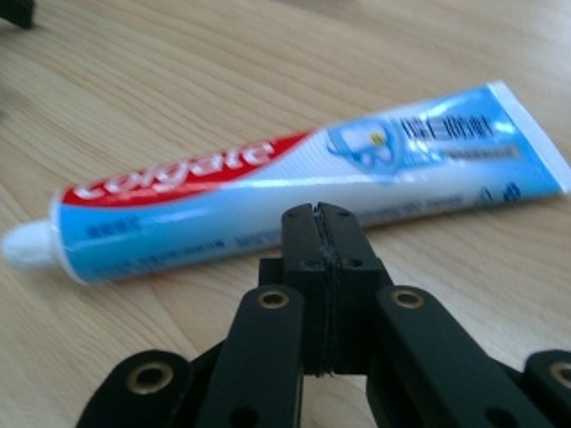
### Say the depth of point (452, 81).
Its depth is about 0.191 meters.

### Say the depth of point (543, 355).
Its depth is about 0.059 meters.

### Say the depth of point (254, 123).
Its depth is about 0.192 meters.

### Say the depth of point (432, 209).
Its depth is about 0.145 meters.

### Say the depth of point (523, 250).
Its depth is about 0.145 meters.

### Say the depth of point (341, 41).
Its depth is about 0.215 meters.

